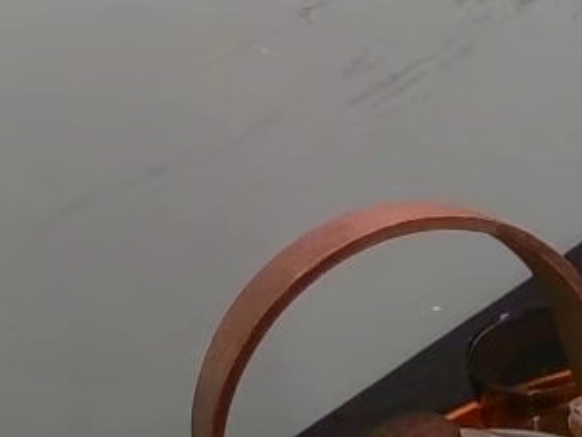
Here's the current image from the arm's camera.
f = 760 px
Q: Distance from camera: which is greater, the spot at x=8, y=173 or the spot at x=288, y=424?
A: The spot at x=288, y=424
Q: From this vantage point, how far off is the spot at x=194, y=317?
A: ~17.7 inches
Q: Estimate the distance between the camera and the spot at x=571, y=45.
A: ~19.9 inches
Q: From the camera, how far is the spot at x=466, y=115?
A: ~19.2 inches
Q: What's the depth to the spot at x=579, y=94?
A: ~20.4 inches
